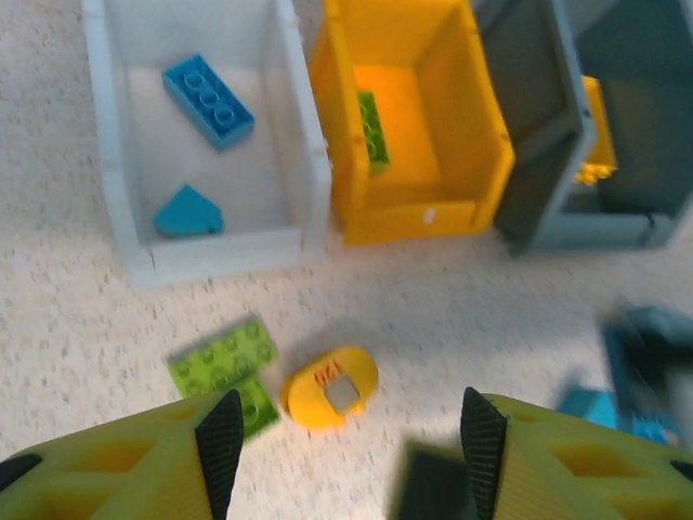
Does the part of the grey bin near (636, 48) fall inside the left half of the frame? no
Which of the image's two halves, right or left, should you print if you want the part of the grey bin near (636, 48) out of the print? left
